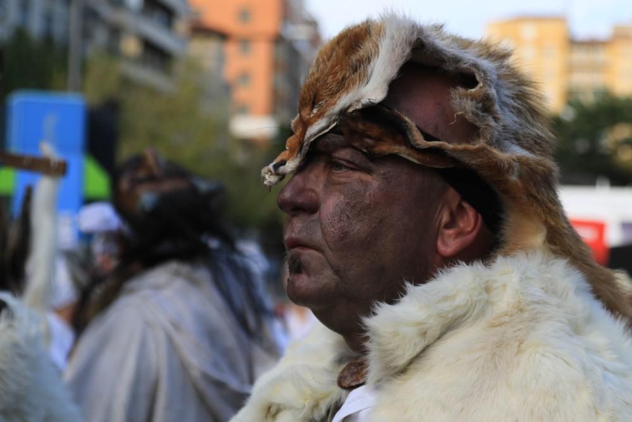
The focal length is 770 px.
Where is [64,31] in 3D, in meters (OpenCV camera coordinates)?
(-10.81, -7.69, 33.00)

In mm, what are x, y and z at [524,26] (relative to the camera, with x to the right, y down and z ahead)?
(16798, -14886, 61875)

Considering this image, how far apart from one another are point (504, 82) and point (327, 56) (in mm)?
360

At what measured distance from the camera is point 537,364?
48.4 inches

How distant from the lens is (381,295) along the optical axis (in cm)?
147

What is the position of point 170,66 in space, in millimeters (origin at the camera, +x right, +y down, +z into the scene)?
(-5168, -5156, 27328)

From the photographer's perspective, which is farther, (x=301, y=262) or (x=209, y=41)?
(x=209, y=41)

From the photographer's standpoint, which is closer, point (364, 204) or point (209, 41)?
point (364, 204)

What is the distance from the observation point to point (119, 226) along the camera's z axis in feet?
11.8

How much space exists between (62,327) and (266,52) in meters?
64.7

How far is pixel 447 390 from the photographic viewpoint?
1.27 m

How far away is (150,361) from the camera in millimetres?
3035

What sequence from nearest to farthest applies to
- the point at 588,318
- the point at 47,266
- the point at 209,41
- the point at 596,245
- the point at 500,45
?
the point at 588,318 < the point at 500,45 < the point at 47,266 < the point at 596,245 < the point at 209,41

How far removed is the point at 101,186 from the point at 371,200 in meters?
6.24

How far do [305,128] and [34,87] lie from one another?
2035 centimetres

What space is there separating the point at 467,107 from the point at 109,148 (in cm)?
682

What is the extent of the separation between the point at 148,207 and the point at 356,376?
209 cm

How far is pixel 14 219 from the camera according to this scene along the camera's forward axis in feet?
10.0

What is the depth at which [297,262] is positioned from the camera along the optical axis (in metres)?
1.51

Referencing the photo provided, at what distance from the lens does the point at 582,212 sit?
7715 millimetres

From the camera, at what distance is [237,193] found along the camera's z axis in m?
34.0

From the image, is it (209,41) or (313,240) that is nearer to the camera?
(313,240)

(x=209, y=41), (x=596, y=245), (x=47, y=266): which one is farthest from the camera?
(x=209, y=41)
